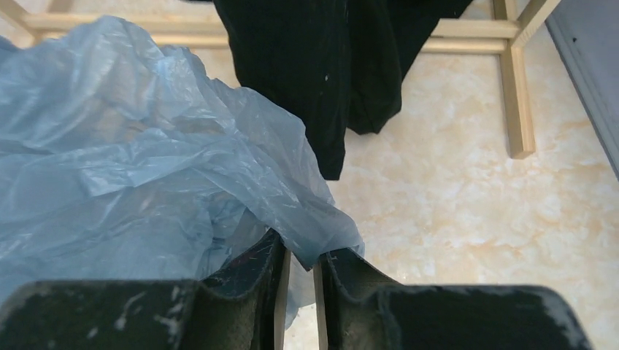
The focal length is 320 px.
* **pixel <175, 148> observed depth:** 15.2 cm.
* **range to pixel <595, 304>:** 28.4 cm.
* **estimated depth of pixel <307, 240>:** 11.6 cm.
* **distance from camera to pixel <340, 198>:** 33.2 cm.
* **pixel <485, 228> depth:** 31.2 cm.
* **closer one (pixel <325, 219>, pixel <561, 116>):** Pixel <325, 219>.
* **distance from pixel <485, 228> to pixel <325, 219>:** 25.5 cm.
